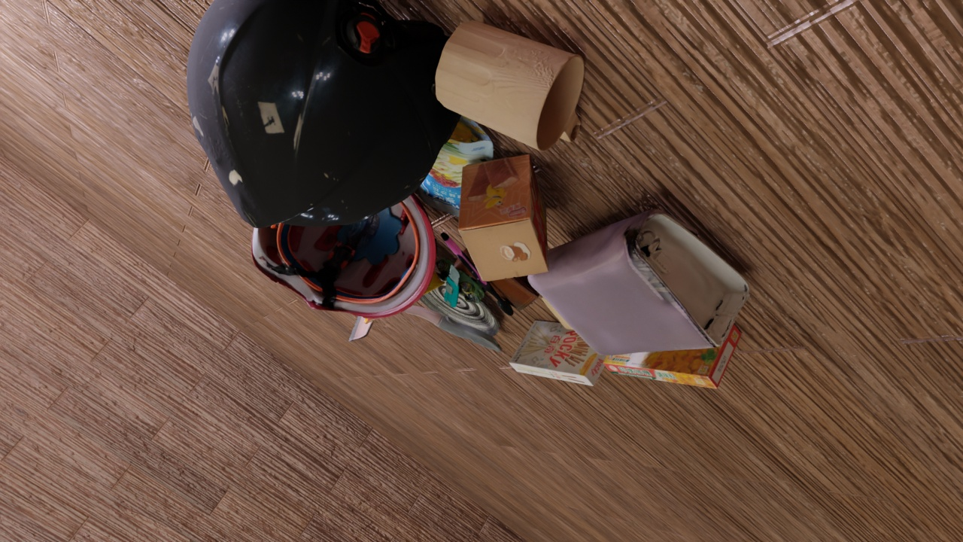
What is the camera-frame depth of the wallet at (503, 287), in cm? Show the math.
Opposite edges: (464, 250), (518, 311)
Actual size parallel to the image plane ≈ 11.7 cm
Size in pixels = √((518 − 464)² + (311 − 250)²) = 81 px
Focal length ≈ 690 px
Depth = focal length × actual size ÷ size in pixels = 690 × 11.7 ÷ 81 = 99.7 cm
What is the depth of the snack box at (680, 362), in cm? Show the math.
Opposite edges: (605, 366), (741, 333)
Actual size parallel to the image plane ≈ 17.0 cm
Size in pixels = √((741 − 605)² + (366 − 333)²) = 140 px
Depth = focal length × actual size ÷ size in pixels = 690 × 17.0 ÷ 140 = 83.8 cm
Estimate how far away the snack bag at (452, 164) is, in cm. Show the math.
Opposite edges: (482, 128), (433, 208)
Actual size parallel to the image plane ≈ 11.1 cm
Size in pixels = √((482 − 433)² + (208 − 128)²) = 94 px
Depth = focal length × actual size ÷ size in pixels = 690 × 11.1 ÷ 94 = 81.5 cm
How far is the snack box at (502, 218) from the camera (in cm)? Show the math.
Opposite edges: (502, 158), (502, 279)
Actual size parallel to the image plane ≈ 13.2 cm
Size in pixels = 279 − 158 = 121 px
Depth = focal length × actual size ÷ size in pixels = 690 × 13.2 ÷ 121 = 75.3 cm
